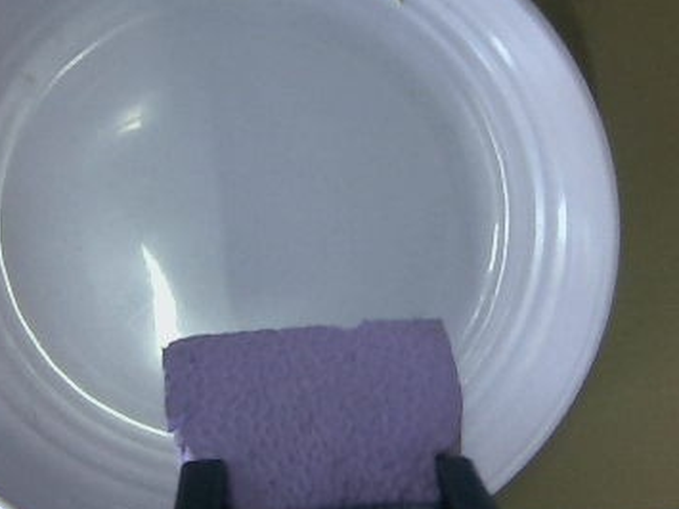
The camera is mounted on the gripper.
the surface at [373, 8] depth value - 23 centimeters
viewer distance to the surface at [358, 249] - 26 centimeters
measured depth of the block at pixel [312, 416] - 17 centimeters
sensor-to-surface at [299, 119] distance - 24 centimeters
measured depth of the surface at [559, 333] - 26 centimeters
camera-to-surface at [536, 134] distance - 24 centimeters
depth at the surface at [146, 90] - 23 centimeters
